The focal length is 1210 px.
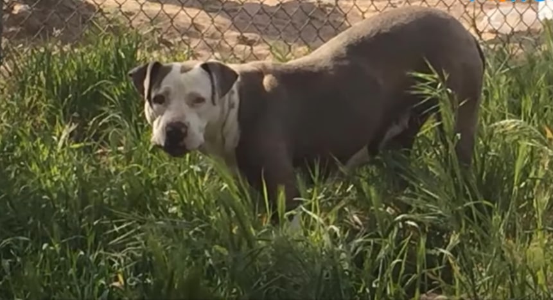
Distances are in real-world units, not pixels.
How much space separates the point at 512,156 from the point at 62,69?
1883 millimetres

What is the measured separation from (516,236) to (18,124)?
1957 millimetres

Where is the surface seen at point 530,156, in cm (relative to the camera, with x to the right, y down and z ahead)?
(80, 2, 383)

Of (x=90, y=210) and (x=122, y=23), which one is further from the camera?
(x=122, y=23)

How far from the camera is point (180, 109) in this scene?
142 inches

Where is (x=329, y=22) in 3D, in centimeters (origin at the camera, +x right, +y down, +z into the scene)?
(31, -74, 706)

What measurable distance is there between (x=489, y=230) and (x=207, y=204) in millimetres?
817

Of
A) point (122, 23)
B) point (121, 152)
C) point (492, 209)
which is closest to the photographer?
point (492, 209)

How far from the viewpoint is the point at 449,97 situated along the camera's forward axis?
13.1ft

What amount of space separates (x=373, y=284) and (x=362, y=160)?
3.53ft

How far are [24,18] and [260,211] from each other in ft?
9.84

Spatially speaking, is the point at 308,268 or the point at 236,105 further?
the point at 236,105

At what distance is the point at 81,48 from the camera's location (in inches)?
199

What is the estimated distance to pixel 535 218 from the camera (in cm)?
358

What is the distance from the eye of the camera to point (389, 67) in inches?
161

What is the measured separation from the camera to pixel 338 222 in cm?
364

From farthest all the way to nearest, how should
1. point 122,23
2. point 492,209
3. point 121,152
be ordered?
1. point 122,23
2. point 121,152
3. point 492,209

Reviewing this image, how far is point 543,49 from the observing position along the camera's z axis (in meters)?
5.22

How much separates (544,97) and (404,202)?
42.4 inches

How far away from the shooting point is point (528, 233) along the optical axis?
11.2 ft

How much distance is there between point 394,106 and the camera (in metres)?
4.15

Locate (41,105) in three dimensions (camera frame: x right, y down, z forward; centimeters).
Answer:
(-92, -18, 473)

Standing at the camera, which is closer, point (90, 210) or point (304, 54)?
point (90, 210)
